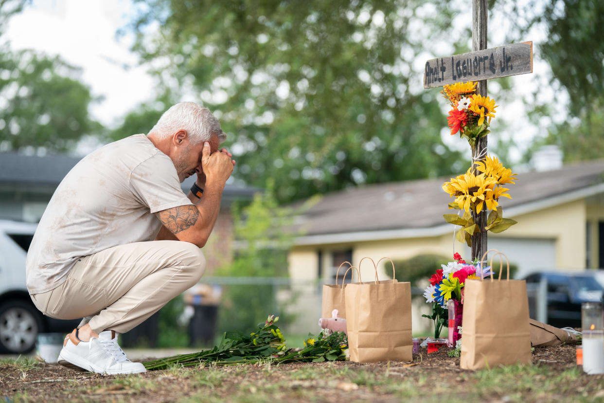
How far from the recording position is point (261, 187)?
96.1ft

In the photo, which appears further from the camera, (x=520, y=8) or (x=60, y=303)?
(x=520, y=8)

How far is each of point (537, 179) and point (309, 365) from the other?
1680cm

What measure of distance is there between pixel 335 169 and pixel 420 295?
1851 centimetres

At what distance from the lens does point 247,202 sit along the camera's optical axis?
19.5m

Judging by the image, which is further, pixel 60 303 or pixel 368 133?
pixel 368 133

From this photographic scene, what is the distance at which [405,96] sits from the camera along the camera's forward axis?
10945 millimetres

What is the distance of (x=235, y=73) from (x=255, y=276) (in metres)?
5.10

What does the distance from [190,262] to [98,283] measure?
0.57 metres

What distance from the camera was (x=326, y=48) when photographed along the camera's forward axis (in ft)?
33.6

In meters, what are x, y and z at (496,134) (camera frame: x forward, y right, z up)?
(30.75, 9.52, 3.30)

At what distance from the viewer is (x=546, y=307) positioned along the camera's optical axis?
13000mm

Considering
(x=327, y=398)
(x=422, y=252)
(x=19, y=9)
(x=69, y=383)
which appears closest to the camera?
(x=327, y=398)

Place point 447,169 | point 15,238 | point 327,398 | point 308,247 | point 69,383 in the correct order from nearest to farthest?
point 327,398 < point 69,383 < point 15,238 < point 308,247 < point 447,169

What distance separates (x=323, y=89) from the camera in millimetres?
10945

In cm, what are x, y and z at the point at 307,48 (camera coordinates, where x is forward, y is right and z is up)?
(1049, 9, 256)

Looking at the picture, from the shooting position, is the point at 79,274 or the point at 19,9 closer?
the point at 79,274

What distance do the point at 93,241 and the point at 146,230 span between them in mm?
370

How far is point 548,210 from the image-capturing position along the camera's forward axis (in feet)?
54.9

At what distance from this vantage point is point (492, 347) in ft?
10.8

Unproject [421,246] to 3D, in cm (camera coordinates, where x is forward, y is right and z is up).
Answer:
(1625, 310, -116)

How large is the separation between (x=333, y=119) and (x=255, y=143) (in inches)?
759

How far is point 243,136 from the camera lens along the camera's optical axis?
2995 cm
